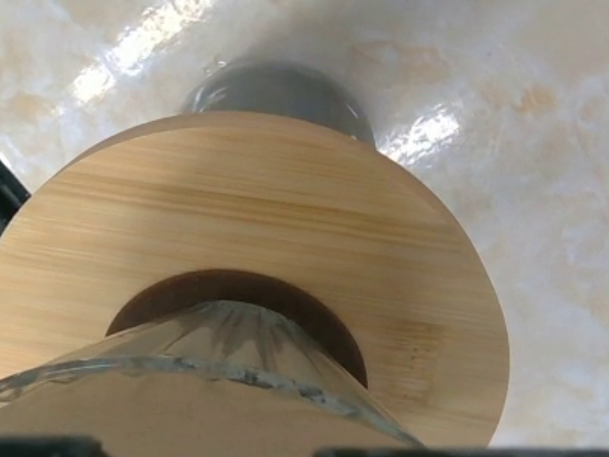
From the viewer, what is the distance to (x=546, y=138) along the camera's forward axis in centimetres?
25.2

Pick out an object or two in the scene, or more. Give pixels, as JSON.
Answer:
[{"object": "dripper", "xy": [198, 398]}, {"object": "tan wooden ring", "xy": [213, 199]}]

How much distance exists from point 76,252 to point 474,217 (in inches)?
7.60

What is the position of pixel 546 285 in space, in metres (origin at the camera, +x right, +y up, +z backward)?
(0.110, -0.026, -0.282)

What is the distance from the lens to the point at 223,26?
0.24 metres

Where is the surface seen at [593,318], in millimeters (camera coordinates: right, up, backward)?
(134, -42, -289)

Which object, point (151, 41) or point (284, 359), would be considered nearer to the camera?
point (284, 359)

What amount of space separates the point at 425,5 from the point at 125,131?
0.511 ft

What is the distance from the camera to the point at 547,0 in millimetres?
229

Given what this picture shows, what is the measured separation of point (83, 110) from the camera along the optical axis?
25.3 cm

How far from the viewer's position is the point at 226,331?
108mm

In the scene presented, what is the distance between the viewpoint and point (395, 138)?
0.25m

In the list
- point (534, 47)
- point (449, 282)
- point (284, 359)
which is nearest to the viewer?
point (284, 359)

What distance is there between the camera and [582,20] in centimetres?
23.2

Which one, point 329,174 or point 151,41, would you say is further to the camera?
point 151,41

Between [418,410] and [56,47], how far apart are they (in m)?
0.20

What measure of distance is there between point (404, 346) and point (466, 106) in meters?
0.15

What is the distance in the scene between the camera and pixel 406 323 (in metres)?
0.13
